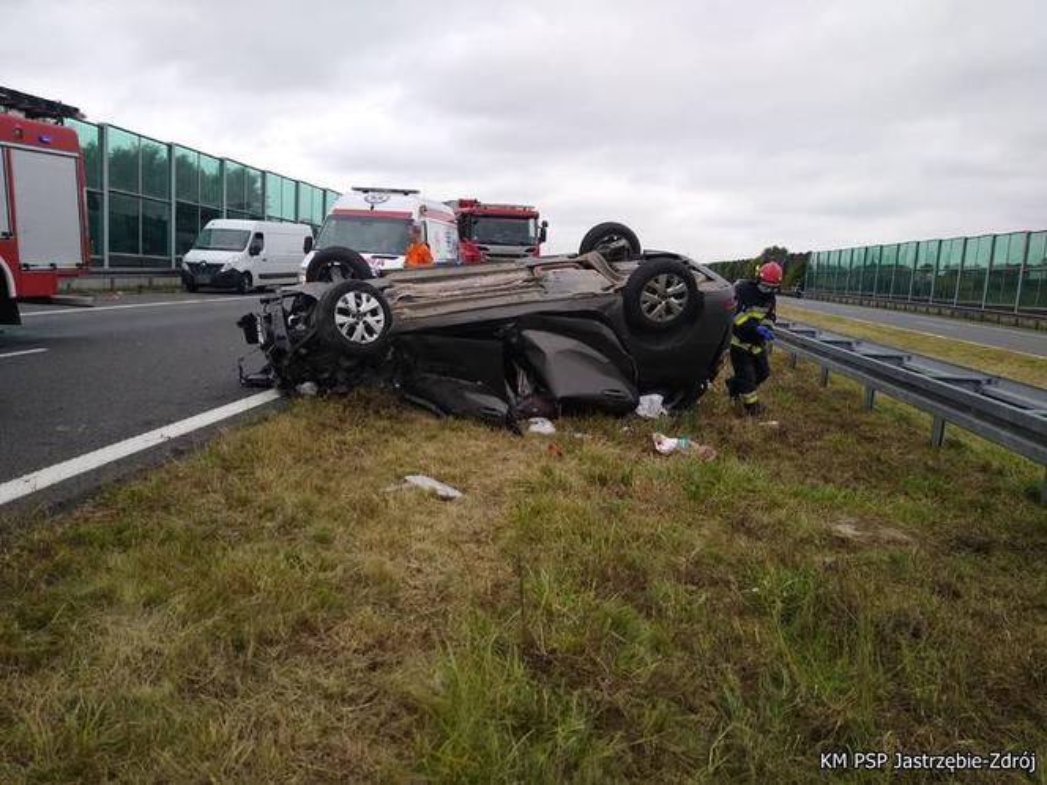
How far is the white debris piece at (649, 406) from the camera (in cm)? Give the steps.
Edges: (634, 412), (668, 412)
True size ≈ 27.4 cm
Apparent size = 668 - 634 = 34 px
Focal length ≈ 780 px
Distance = focal length × true size / apparent size = 780 × 27.4 / 34 = 628.6 cm
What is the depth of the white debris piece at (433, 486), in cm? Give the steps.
Edges: (405, 476), (461, 498)
True size ≈ 31.5 cm
Apparent size = √((461 - 405)² + (498 - 476)²) = 60 px
Distance = focal length × true size / apparent size = 780 × 31.5 / 60 = 409.5 cm
